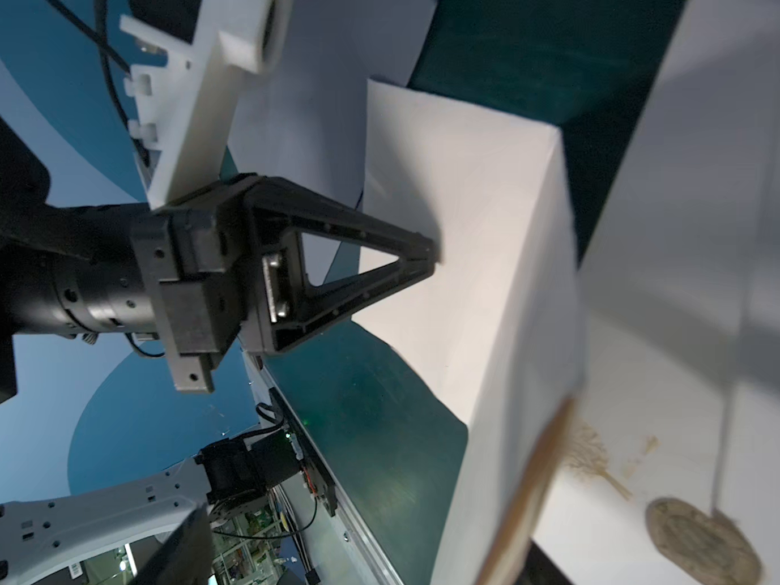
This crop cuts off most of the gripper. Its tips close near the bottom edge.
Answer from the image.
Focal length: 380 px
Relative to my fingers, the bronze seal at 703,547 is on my right.
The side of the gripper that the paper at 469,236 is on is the right.
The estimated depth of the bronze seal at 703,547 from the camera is 106 millimeters.
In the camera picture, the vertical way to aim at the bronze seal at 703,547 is down.
